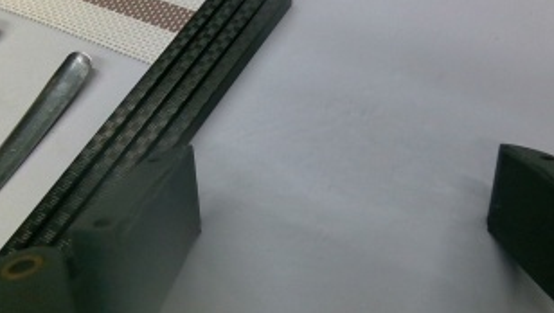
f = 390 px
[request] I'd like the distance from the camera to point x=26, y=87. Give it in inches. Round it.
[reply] It's roughly 5 inches from the lens.
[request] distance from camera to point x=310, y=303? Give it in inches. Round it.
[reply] Around 4 inches.
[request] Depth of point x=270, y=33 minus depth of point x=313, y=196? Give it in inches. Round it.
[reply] That's about 1 inch.
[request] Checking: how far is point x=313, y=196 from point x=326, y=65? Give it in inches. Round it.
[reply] About 2 inches, straight-line.
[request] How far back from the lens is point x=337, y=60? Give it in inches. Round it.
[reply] Close to 5 inches.
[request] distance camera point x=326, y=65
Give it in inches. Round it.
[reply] Maybe 5 inches.
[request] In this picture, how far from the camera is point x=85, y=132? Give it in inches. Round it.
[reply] Its depth is about 5 inches.
